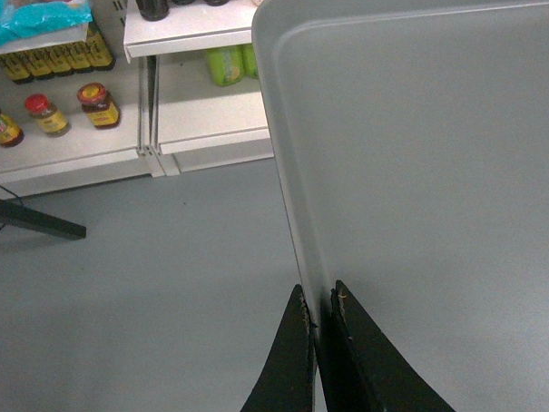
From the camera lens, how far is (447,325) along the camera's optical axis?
98mm

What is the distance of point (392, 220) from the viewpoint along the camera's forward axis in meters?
0.113

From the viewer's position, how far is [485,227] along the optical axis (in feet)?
0.364

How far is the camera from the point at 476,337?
0.313 feet

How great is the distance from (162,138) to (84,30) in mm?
321

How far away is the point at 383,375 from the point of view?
0.216 ft

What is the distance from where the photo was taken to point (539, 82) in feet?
0.469

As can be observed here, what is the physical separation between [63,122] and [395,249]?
1130 mm

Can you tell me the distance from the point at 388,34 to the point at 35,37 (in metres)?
0.843

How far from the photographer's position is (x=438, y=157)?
0.125 metres

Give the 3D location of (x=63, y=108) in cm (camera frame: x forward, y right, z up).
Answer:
(109.2, -61.9, 28.8)

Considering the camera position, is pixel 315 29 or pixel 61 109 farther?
pixel 61 109

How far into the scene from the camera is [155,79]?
1.143m

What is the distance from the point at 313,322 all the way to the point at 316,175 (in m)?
0.053

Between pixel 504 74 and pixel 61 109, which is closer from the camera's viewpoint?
pixel 504 74

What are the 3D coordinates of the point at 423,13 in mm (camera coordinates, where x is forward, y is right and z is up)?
(159, 65, 85)

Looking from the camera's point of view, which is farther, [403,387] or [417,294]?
[417,294]

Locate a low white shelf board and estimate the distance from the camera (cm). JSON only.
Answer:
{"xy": [72, 152], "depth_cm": 101.0}
